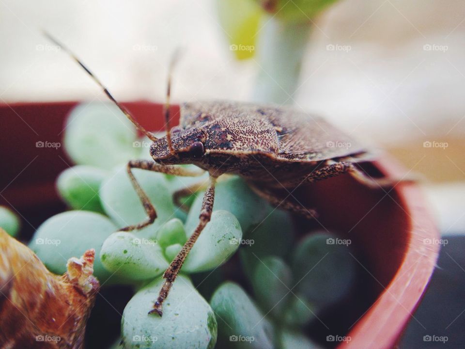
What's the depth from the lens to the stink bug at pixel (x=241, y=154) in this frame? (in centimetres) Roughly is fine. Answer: 3 cm.
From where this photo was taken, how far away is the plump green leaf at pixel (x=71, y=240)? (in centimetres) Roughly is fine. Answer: 3 cm.
